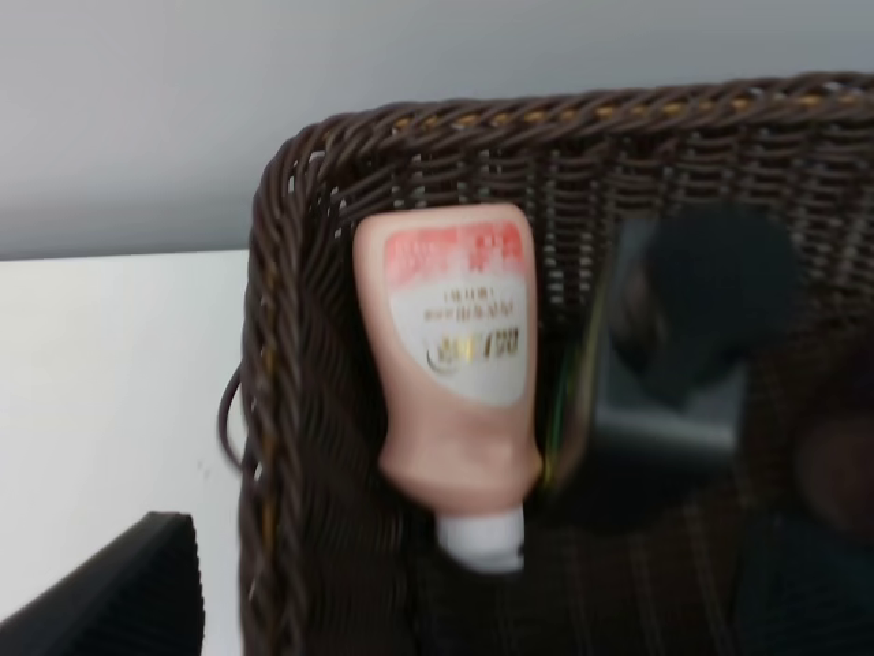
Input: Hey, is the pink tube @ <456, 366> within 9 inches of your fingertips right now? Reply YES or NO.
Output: YES
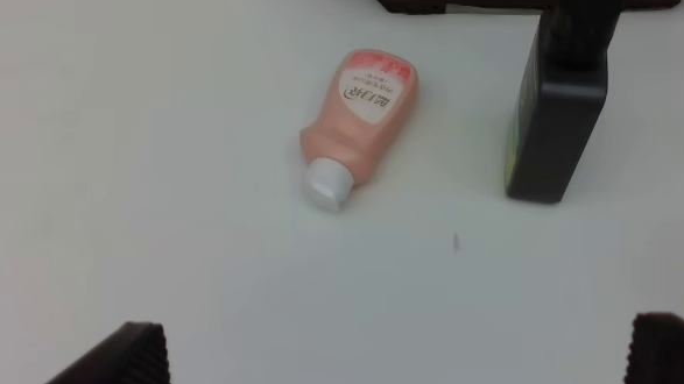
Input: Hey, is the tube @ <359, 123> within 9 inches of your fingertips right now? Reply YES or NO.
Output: NO
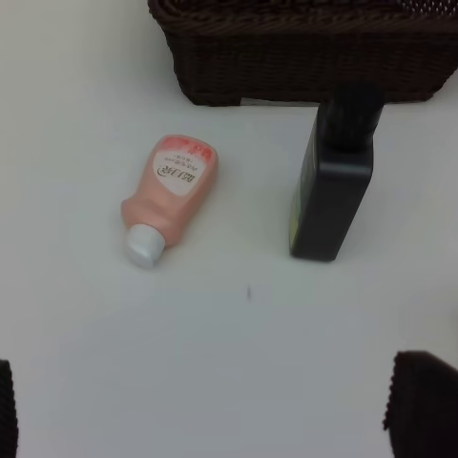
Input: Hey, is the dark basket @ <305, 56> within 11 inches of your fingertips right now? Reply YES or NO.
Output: NO
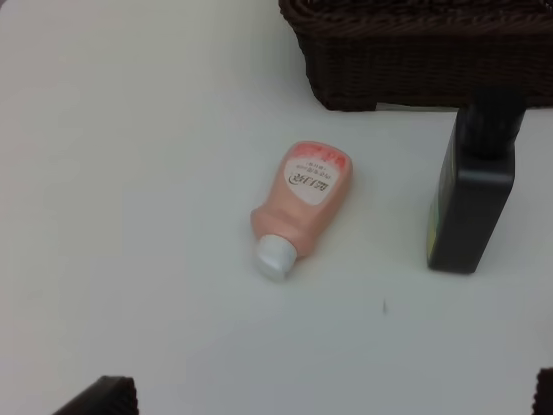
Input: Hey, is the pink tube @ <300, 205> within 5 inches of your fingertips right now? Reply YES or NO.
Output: NO
